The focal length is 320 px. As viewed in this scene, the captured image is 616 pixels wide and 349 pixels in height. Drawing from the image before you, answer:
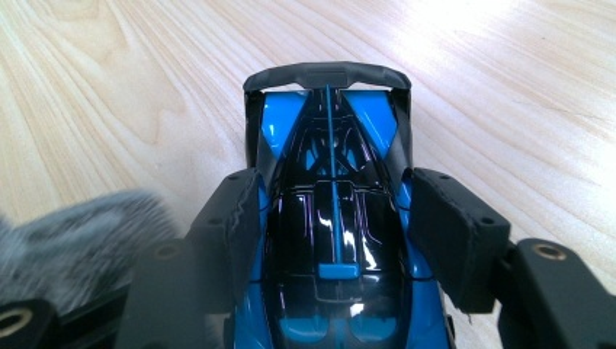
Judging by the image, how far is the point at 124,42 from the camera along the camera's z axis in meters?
0.20

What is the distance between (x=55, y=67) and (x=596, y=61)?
1.043ft

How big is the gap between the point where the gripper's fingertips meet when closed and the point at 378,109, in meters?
0.03

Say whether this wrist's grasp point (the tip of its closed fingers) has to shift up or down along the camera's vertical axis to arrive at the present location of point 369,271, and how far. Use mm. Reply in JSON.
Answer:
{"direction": "down", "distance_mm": 18}

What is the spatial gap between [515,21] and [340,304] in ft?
0.71

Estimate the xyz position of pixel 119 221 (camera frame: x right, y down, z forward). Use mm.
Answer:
(-75, 19, 126)

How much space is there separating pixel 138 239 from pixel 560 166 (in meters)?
0.18

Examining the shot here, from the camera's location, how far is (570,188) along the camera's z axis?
0.444ft

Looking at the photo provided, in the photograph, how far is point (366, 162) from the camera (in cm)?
9.8

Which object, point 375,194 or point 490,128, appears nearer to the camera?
point 375,194

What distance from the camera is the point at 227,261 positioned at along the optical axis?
0.211ft

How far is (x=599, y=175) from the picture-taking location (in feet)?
0.45

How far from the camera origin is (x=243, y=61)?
18.8cm

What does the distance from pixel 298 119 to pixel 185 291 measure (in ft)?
0.25

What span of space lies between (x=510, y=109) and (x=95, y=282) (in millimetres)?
197

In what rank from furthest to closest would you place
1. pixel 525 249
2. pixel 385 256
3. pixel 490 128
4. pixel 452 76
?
pixel 452 76
pixel 490 128
pixel 385 256
pixel 525 249

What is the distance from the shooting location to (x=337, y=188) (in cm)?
9.0

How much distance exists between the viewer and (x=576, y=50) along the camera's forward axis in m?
0.18

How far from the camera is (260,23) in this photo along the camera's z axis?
0.683 feet

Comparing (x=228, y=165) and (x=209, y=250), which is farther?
(x=228, y=165)

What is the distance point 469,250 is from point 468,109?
0.12 m

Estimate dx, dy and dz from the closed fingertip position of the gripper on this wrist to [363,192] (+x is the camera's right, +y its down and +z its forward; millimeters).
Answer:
(7, -1, -22)

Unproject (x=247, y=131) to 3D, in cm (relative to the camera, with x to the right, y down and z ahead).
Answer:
(-2.2, -1.5, 11.5)

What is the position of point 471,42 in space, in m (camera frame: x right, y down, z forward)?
(0.099, -0.079, 0.189)

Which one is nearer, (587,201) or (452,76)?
(587,201)

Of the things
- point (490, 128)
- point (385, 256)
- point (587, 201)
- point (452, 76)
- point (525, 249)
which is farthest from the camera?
point (452, 76)

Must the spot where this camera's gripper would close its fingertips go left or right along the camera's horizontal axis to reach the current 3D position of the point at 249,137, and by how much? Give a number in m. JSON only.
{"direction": "left", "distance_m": 0.030}
